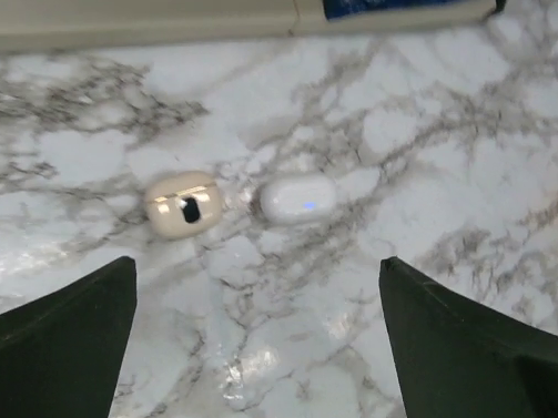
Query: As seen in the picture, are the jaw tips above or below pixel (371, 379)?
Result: In the picture, the jaw tips are above pixel (371, 379).
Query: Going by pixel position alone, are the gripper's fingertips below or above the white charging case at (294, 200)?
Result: In the camera image, the gripper's fingertips are below the white charging case at (294, 200).
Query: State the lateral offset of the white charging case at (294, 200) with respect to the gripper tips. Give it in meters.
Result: Around 0.020 m to the right.
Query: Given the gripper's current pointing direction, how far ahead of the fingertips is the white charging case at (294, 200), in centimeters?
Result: 14.7 cm in the pointing direction.
